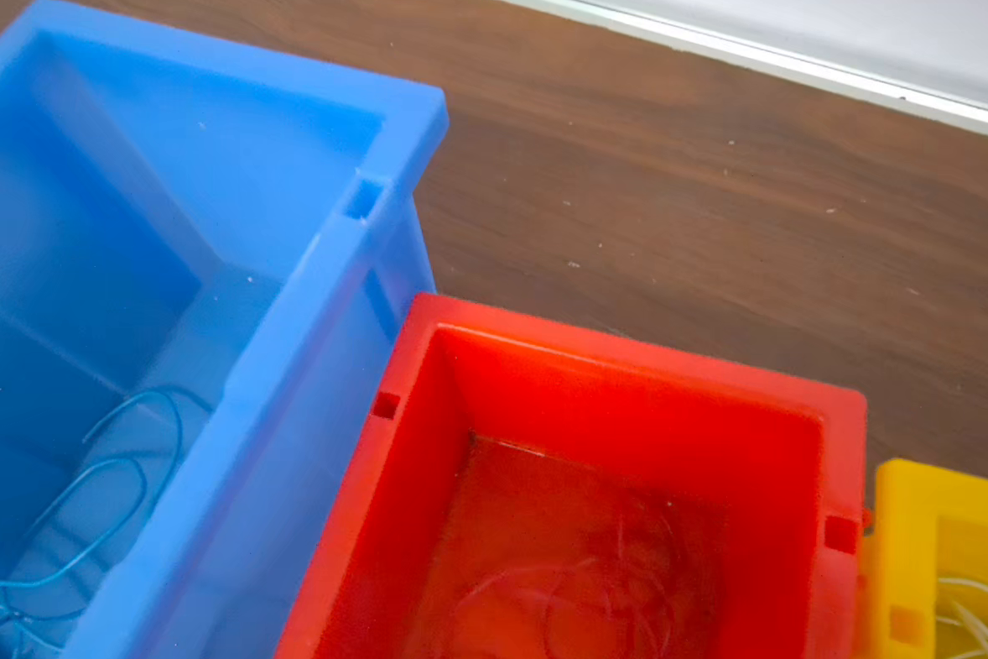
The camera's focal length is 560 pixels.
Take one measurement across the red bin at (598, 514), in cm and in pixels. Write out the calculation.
Actual span ≈ 12.5 cm
Opposite edges: (298, 597), (851, 640)
Apparent span = √((851 - 298)² + (640 - 597)²) = 555 px
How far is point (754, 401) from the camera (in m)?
0.147
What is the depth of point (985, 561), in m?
0.143
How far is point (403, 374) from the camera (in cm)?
15.8
